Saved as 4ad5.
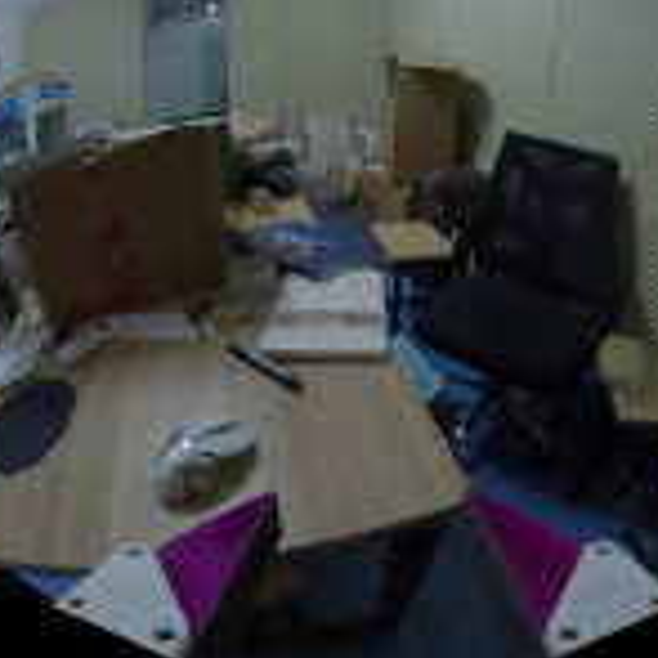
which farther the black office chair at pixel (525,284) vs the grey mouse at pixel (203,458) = black office chair
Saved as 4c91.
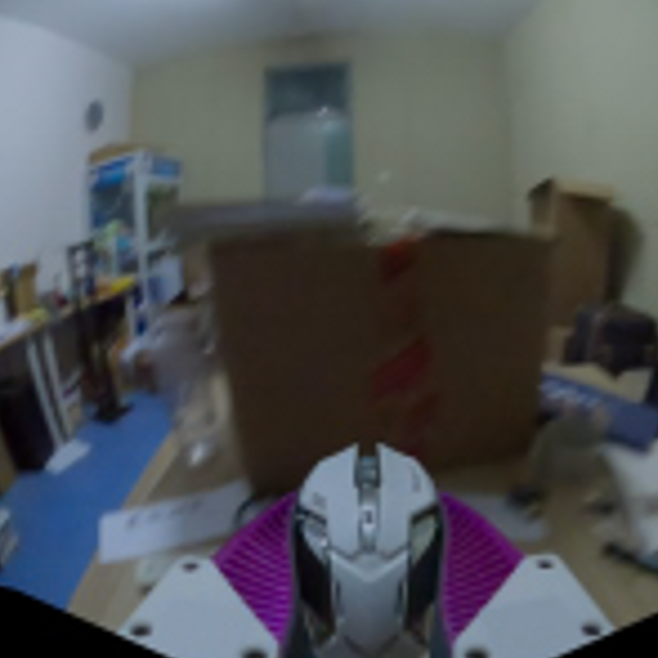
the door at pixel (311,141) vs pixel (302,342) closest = pixel (302,342)
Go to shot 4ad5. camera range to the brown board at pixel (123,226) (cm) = 61.3
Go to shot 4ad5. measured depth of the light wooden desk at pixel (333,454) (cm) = 40.6
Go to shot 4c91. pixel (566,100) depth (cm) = 209.6
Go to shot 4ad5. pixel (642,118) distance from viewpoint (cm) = 83.3
